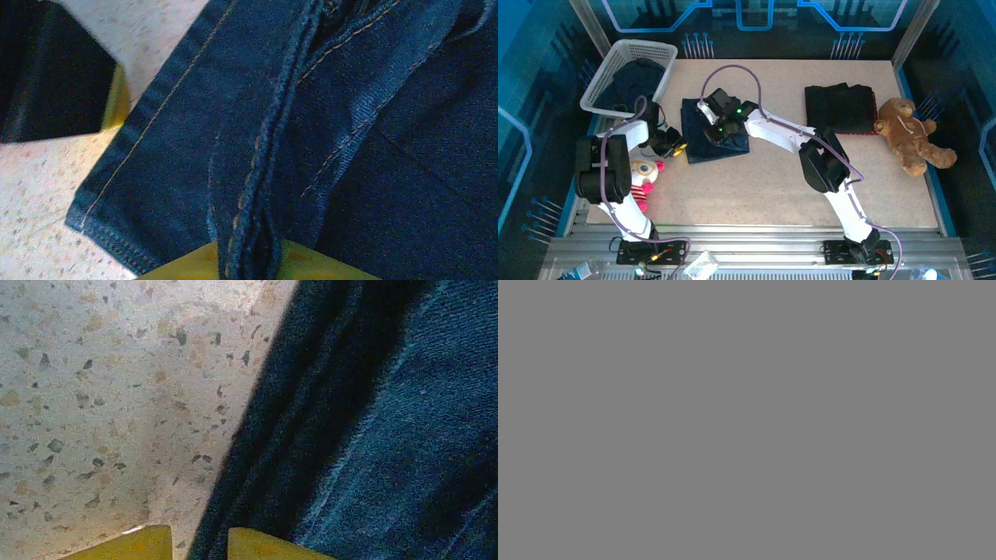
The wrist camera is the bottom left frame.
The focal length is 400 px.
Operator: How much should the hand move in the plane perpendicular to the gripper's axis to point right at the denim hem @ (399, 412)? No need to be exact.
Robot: 0.05 m right and 0.02 m up
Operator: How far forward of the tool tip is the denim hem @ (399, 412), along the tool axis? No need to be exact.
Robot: Approximately 0.03 m
